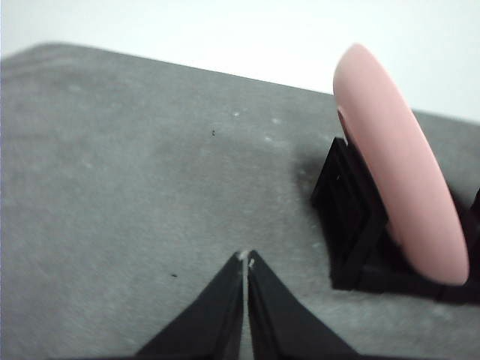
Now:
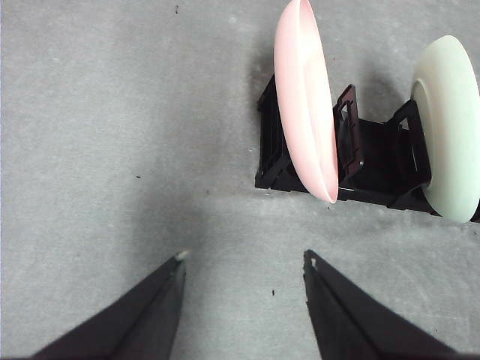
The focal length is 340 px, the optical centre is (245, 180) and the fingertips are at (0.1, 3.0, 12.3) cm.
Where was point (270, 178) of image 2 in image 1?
[353, 269]
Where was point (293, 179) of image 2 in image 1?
[386, 270]
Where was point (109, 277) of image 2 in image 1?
out of view
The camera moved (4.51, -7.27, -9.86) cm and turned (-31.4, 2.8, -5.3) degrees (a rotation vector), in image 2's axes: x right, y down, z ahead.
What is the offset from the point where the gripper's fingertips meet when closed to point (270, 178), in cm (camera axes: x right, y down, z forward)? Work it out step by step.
Match in image 1: (353, 269)
Lens distortion: small
Corrected for the turn = (353, 269) rotated by (31.4, -2.8, 5.3) degrees = (335, 87)
Parallax in y = 87 - 178 = -91 px
Pixels from centre = 87 - 180 = -93 px
Depth = (focal length * move down - pixels from centre * move ahead) / parallax = (340 * (-7.27) - (-93) * (-9.86)) / (-91) = (-2471.8 - 916.98) / (-91) = -3388.78 / (-91) = 37.2 cm
Right of the camera = (x - centre x) * depth / focal length = (270 - 245) * 37.2 / 340 = 2.7 cm
Down from the camera = (y - centre y) * depth / focal length = (178 - 180) * 37.2 / 340 = -0.2 cm
From the fingertips = (right, down, depth) - fingertips = (2.7, -0.2, 37.2) - (0.1, 3.0, 12.3) = (2.6, -3.2, 24.9) cm
Would closing now pinch that exact spot? no
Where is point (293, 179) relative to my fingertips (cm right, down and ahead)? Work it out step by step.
Match in image 1: (386, 270)
Lens distortion: small
Corrected for the turn = (386, 270) rotated by (31.4, -2.8, 5.3) degrees = (366, 91)
Parallax in y = 91 - 179 = -88 px
Pixels from centre = 91 - 180 = -89 px
Depth = (focal length * move down - pixels from centre * move ahead) / parallax = (340 * (-7.27) - (-89) * (-9.86)) / (-88) = (-2471.8 - 877.54) / (-88) = -3349.34 / (-88) = 38.1 cm
Right of the camera = (x - centre x) * depth / focal length = (293 - 245) * 38.1 / 340 = 5.4 cm
Down from the camera = (y - centre y) * depth / focal length = (179 - 180) * 38.1 / 340 = -0.1 cm
From the fingertips = (right, down, depth) - fingertips = (5.4, -0.1, 38.1) - (0.1, 3.0, 12.3) = (5.3, -3.1, 25.8) cm
Would closing now pinch that exact spot? no
